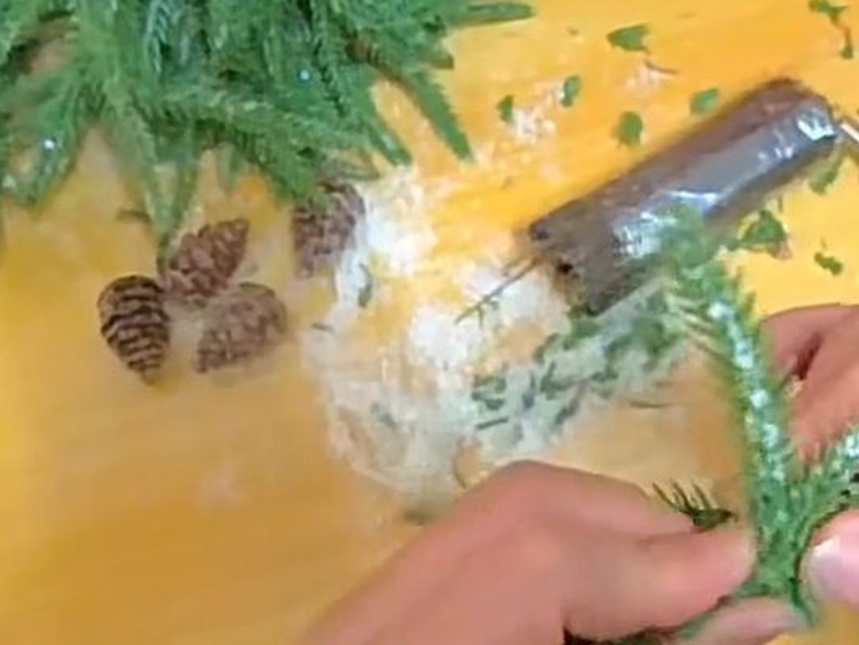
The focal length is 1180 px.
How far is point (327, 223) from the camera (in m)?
0.40
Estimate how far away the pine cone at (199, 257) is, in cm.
41.2
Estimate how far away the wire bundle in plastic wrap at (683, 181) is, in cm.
40.7
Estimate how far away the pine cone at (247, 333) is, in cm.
40.0
